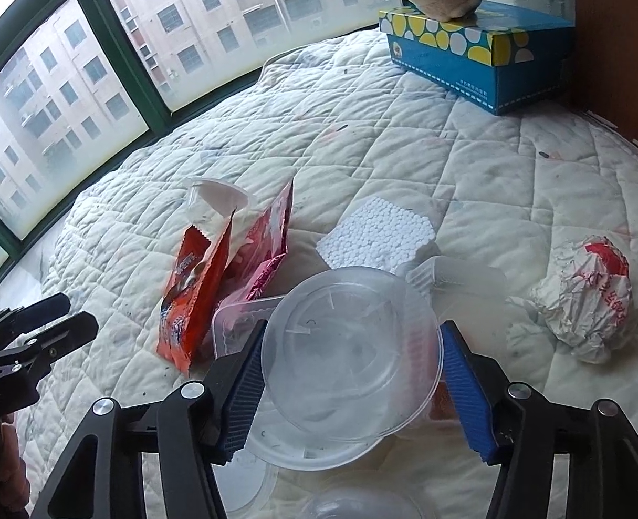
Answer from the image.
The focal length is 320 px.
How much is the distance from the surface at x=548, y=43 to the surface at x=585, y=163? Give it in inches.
5.2in or so.
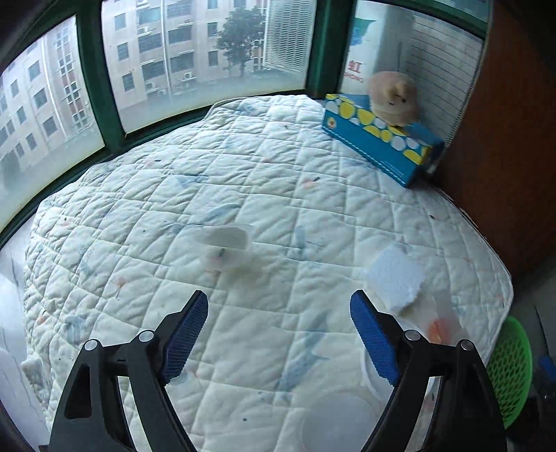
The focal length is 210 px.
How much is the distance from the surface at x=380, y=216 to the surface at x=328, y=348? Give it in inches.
7.8in or so.
